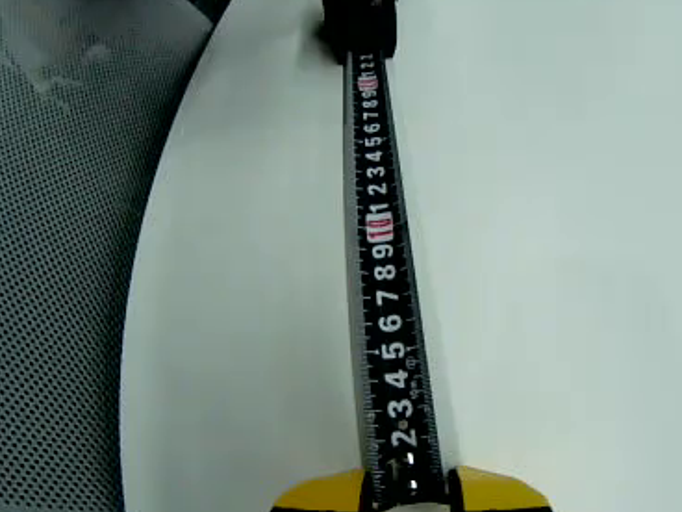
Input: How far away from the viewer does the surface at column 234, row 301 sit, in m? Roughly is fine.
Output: 0.17 meters from the camera.
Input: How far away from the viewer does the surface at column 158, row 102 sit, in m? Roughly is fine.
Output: 0.27 meters from the camera.
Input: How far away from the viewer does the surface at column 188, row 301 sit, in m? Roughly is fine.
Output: 0.17 meters from the camera.
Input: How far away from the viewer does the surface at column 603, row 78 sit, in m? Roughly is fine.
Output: 0.19 meters from the camera.
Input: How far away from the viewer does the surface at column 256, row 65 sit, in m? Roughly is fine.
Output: 0.26 meters from the camera.
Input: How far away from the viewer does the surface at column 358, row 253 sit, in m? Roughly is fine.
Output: 0.15 meters from the camera.
